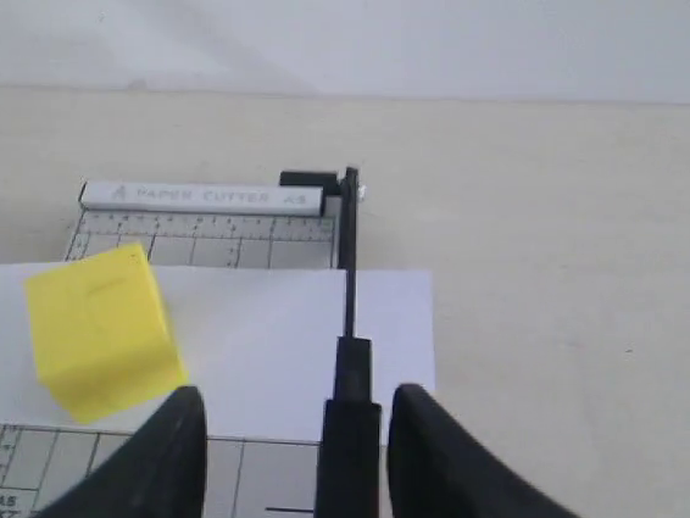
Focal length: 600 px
For the fingers to point straight at the grey cutter board at 259,505, how much horizontal and vertical travel is needed? Give it in cm. Count right and down as positive.
-1.9, 14.1
Find the left/right offset of the paper at 259,332 relative to the tips of the gripper. Give it in cm. Count right as positive.
-2.2
fingertips to the paper at 259,332, forward component along the gripper's pointing direction only? Give it in cm.
21.4
does the yellow cube at 104,346 fall within 30 centimeters of gripper tips
Yes or no?
yes
Would the hand remain short of the grey cutter board at 259,505 following a 6 centimeters forward move along its axis? Yes or no?
yes
